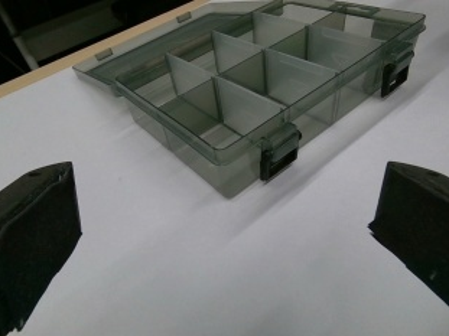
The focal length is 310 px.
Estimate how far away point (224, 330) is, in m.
0.139
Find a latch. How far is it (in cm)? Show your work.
Location: (280, 144)
Edges: (259, 165), (299, 134)
Apparent size = sqrt((299 - 259)**2 + (165 - 134)**2) = 51 px
Physical size ~ 2.8 cm
Depth = focal length * physical size / apparent size = 310 * 2.8 / 51 = 17.0 cm
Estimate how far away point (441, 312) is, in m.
0.129
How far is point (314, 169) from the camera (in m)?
0.196
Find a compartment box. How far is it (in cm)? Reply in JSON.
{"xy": [250, 72], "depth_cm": 23.3}
